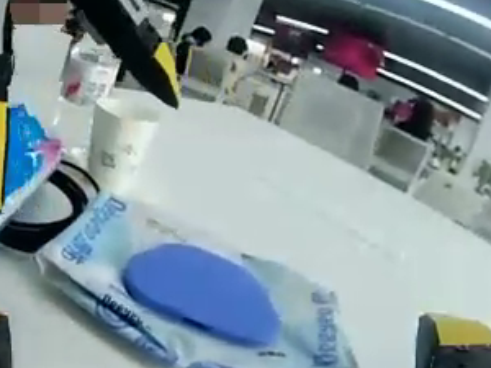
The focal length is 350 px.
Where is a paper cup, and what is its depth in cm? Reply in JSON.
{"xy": [121, 126], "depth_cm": 32.2}
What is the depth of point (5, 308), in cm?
16.9
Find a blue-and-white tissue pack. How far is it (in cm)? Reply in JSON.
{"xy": [85, 259], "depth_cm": 20.8}
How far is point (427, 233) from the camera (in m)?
0.641
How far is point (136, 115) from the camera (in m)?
0.364
